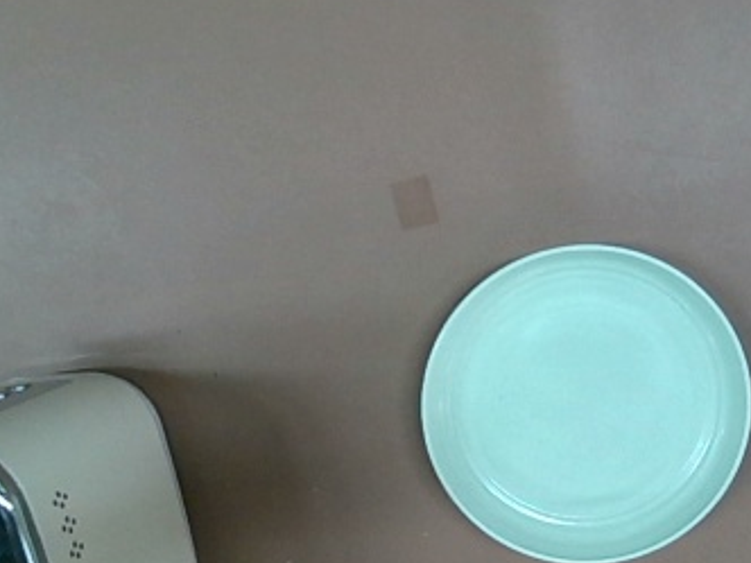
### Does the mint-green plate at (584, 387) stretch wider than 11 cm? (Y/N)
Y

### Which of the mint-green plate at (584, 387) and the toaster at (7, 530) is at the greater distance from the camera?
the mint-green plate

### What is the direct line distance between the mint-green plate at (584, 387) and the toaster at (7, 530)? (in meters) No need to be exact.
0.33 m

